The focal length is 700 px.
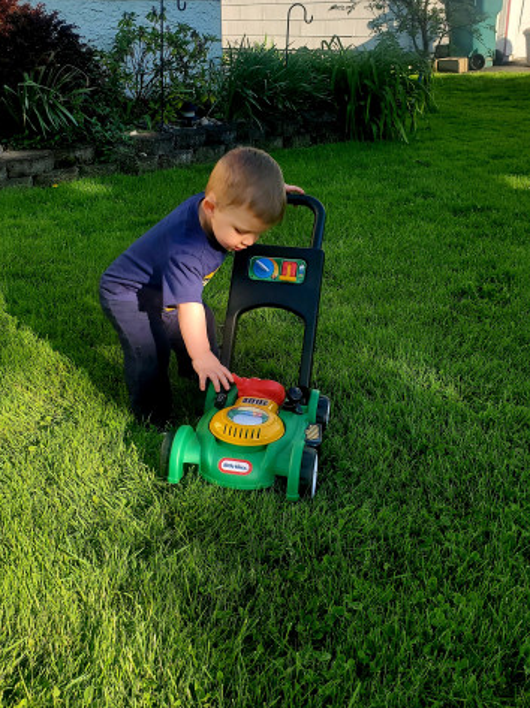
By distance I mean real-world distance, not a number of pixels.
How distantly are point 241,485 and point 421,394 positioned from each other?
868mm

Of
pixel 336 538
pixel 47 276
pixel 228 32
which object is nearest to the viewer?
pixel 336 538

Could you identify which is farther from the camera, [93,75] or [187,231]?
[93,75]

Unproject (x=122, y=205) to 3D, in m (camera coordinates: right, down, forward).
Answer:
(-0.99, -1.02, 4.79)

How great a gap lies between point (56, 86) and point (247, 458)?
443 cm

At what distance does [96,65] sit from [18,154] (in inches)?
46.6

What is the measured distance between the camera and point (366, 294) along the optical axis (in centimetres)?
351

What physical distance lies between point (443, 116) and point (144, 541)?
7.70m

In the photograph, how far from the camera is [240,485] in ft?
6.92

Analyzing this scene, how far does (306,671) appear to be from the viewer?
1.55m

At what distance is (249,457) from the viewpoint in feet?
6.86

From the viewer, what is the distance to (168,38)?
22.2 ft

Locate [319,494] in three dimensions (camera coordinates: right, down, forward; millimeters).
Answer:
(163, 420, 2125)

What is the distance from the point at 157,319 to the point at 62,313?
0.95m

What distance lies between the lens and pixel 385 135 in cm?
728

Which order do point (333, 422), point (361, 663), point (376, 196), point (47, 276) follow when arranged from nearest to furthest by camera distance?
point (361, 663) < point (333, 422) < point (47, 276) < point (376, 196)

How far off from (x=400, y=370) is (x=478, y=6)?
12.7 m

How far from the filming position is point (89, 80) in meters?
5.76

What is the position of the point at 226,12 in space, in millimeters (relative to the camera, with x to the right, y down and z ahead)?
(-933, -8351, 16883)

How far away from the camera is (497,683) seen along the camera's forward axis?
155cm

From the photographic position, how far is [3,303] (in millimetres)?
3317

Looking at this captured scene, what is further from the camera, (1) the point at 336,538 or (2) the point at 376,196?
(2) the point at 376,196

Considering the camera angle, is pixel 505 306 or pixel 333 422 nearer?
pixel 333 422
